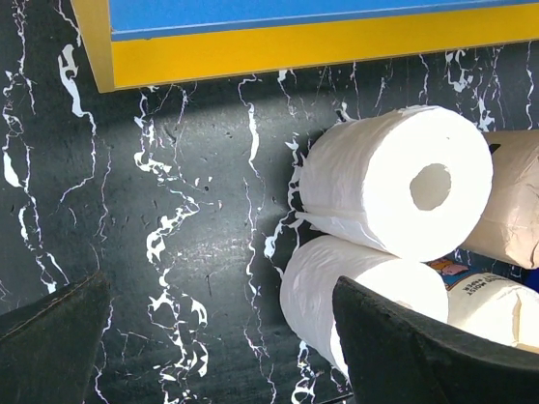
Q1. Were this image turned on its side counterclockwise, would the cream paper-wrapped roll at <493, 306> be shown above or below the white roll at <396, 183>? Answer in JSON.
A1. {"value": "above"}

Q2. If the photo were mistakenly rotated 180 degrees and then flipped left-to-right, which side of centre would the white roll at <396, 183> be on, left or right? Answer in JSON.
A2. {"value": "right"}

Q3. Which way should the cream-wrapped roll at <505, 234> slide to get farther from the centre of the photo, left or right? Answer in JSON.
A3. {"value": "right"}

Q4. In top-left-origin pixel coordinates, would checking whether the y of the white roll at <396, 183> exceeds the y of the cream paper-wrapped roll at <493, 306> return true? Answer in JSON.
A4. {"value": "no"}

